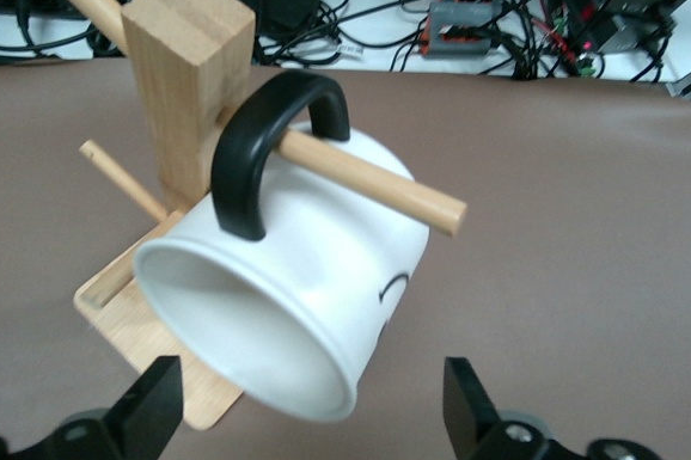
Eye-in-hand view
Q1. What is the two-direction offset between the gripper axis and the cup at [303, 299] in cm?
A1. 0.1 cm left / 3.7 cm up

